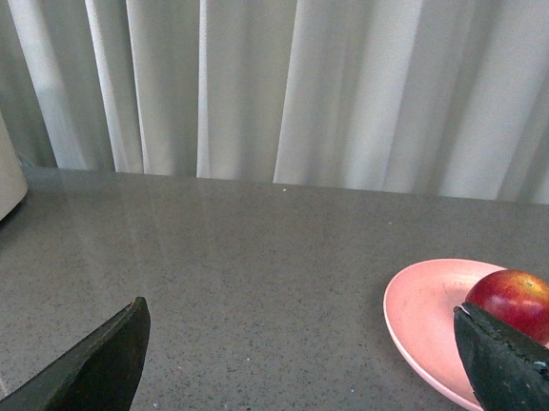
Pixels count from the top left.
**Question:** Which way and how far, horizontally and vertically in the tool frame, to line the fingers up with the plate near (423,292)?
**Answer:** right by 186 millimetres, down by 222 millimetres

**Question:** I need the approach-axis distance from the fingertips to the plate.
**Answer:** 285 millimetres

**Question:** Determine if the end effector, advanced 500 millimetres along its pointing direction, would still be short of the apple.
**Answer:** no

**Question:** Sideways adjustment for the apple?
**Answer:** right by 237 millimetres

